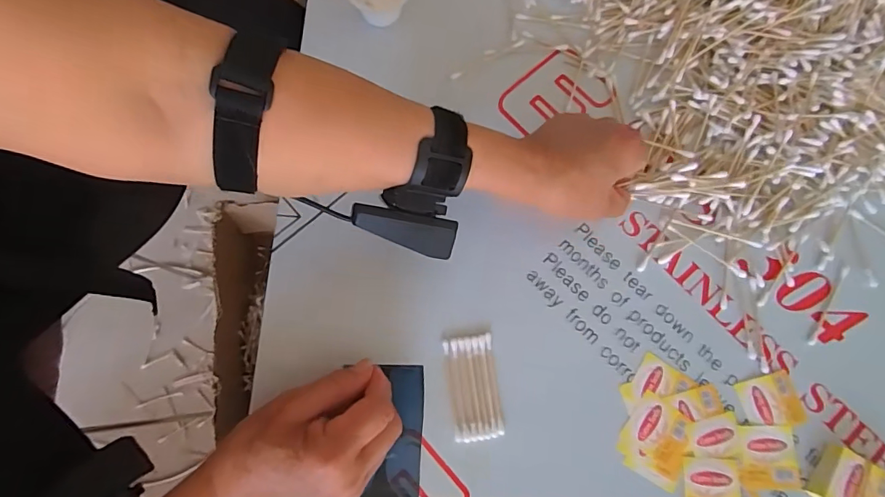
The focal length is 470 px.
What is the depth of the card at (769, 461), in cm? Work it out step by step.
Opposite edges: (769, 425), (769, 490)
Physical size: about 4.7 cm
Size in the image = 490 - 425 = 65 px
Depth = focal length * physical size / size in the image = 470 * 4.7 / 65 = 34.0 cm
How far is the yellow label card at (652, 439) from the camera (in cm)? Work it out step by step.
Opposite edges: (673, 407), (640, 475)
Physical size: about 5.5 cm
Size in the image = sqrt((673 - 640)^2 + (475 - 407)^2) = 76 px
Depth = focal length * physical size / size in the image = 470 * 5.5 / 76 = 34.0 cm
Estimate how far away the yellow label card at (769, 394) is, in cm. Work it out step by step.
Opposite edges: (742, 410), (798, 394)
Physical size: about 4.3 cm
Size in the image = sqrt((798 - 742)^2 + (410 - 394)^2) = 58 px
Depth = focal length * physical size / size in the image = 470 * 4.3 / 58 = 34.8 cm
